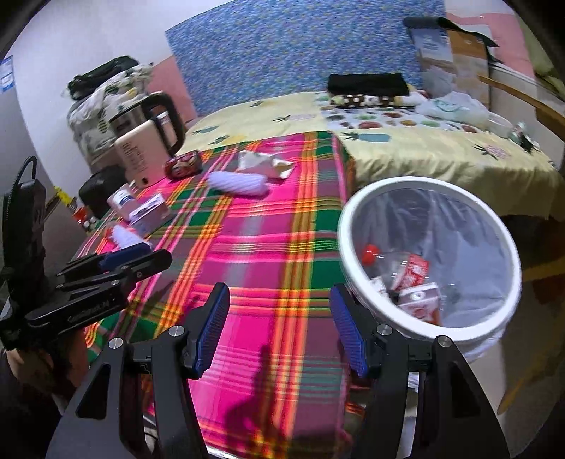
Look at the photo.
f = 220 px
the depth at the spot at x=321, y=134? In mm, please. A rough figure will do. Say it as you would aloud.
Four hundred forty millimetres
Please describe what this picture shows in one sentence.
A black gripper with blue-tipped jaws is held over a table with a brightly coloured plaid cloth, with various items on it, a lined round bin beside it and a bed in the background.
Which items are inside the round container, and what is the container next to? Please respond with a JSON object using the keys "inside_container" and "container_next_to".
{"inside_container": "discarded items, including red and white packaging", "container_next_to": "table"}
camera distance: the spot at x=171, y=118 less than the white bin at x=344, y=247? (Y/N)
N
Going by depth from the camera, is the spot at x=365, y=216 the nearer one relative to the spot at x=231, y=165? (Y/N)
Y
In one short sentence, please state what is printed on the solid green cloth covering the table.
The cloth on the table is not solid green but has a multicoloured plaid pattern.
